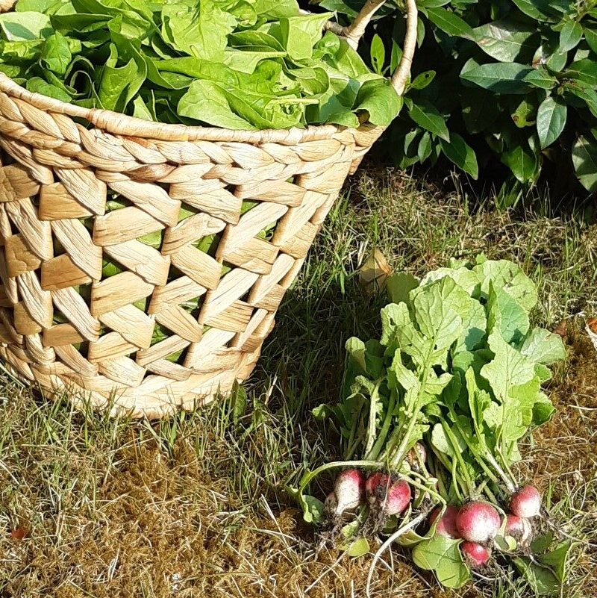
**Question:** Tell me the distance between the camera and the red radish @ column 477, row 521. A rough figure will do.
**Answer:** 83 centimeters.

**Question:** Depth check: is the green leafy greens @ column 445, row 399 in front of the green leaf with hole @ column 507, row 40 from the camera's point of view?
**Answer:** yes

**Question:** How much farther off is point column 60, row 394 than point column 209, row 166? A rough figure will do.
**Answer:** Point column 60, row 394 sits 13 centimeters further back.

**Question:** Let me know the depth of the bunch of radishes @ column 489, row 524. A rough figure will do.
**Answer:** It's about 83 centimeters away.

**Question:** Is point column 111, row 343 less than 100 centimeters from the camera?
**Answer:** yes

